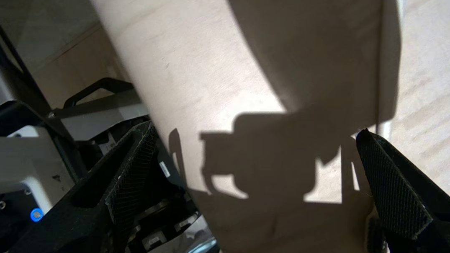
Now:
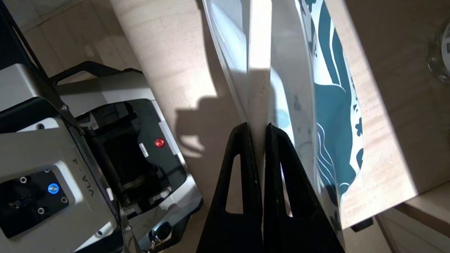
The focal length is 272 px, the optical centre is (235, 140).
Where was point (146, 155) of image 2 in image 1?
[168, 175]
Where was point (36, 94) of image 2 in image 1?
[12, 97]
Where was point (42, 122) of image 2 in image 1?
[19, 131]
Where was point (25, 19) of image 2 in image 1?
[53, 48]
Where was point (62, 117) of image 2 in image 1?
[46, 125]
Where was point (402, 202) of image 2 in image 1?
out of view
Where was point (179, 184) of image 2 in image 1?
hidden
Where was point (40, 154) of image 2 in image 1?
out of view
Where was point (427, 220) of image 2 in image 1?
out of view
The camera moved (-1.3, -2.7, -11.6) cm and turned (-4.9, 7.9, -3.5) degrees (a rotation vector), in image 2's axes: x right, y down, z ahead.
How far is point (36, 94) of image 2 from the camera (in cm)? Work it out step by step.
Match in image 1: (12, 97)
Lens distortion: small
With the camera's turn undone = (12, 97) rotated by (4.9, -7.9, 3.5) degrees = (-61, 48)
Shift in x = -61 - 36 = -97 px
Pixels from centre = -61 - 235 = -296 px
Depth = (focal length * move right - pixels from centre * move ahead) / shift = (272 * (-1.3) - (-296) * (-11.6)) / (-97) = (-353.6 - 3433.6) / (-97) = -3787.2 / (-97) = 39.0 cm
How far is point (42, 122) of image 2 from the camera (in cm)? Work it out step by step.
Match in image 1: (19, 131)
Lens distortion: small
With the camera's turn undone = (19, 131) rotated by (4.9, -7.9, 3.5) degrees = (-51, 88)
Shift in x = -51 - 42 = -93 px
Pixels from centre = -51 - 235 = -286 px
Depth = (focal length * move right - pixels from centre * move ahead) / shift = (272 * (-1.3) - (-286) * (-11.6)) / (-93) = (-353.6 - 3317.6) / (-93) = -3671.2 / (-93) = 39.5 cm
